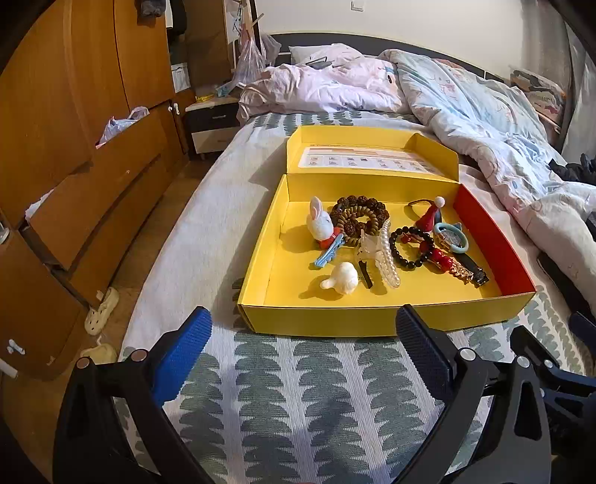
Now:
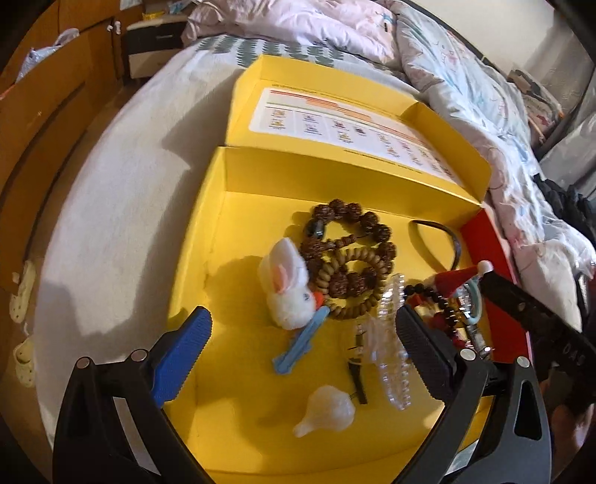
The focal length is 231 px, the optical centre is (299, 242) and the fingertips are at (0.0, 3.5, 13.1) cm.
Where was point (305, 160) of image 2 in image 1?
[330, 176]
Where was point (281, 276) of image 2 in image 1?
[314, 211]
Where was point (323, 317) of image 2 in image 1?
[341, 242]
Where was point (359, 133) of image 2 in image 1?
[363, 161]
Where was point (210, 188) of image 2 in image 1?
[280, 190]
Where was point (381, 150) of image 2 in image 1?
[376, 166]
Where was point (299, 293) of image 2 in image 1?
[323, 218]
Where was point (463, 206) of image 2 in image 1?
[443, 186]
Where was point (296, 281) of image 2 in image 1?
[320, 213]
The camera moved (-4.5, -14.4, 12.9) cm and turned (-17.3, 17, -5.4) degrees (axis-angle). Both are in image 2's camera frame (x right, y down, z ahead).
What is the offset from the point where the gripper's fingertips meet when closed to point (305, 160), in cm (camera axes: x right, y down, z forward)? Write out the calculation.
Same point in image 1: (330, 176)
Lens distortion: small
Without the rotation = (330, 176) rotated by (17.3, -17, 5.4) degrees = (271, 91)
Shift in y = 91 - 160 = -69 px
Pixels from centre = 91 - 242 = -151 px
Depth = (focal length * move down - pixels from centre * move ahead) / shift = (231 * (-14.4) - (-151) * 12.9) / (-69) = (-3326.4 - (-1947.9)) / (-69) = -1378.5 / (-69) = 20.0 cm
Right of the camera ~ 0.6 cm
Down from the camera ~ -7.5 cm
Offset = (right, down, depth) - fingertips = (0.6, -7.5, 20.0) - (0.0, 3.5, 13.1) = (0.6, -11.0, 6.9) cm
Would the fingertips close on that exact spot? no
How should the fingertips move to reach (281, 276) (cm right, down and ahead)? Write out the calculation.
Same point in image 1: (314, 211)
Lens distortion: small
Without the rotation = (314, 211) rotated by (17.3, -17, 5.4) degrees = (249, 131)
Shift in y = 131 - 276 = -145 px
Pixels from centre = 131 - 242 = -111 px
Depth = (focal length * move down - pixels from centre * move ahead) / shift = (231 * (-14.4) - (-111) * 12.9) / (-145) = (-3326.4 - (-1431.9)) / (-145) = -1894.5 / (-145) = 13.1 cm
Right of the camera = (x - centre x) * depth / focal length = (281 - 299) * 13.1 / 231 = -1.0 cm
Down from the camera = (y - centre y) * depth / focal length = (276 - 242) * 13.1 / 231 = 1.9 cm
Offset = (right, down, depth) - fingertips = (-1.0, 1.9, 13.1) - (0.0, 3.5, 13.1) = (-1.0, -1.6, 0.0) cm
Would the fingertips close on that exact spot? maybe
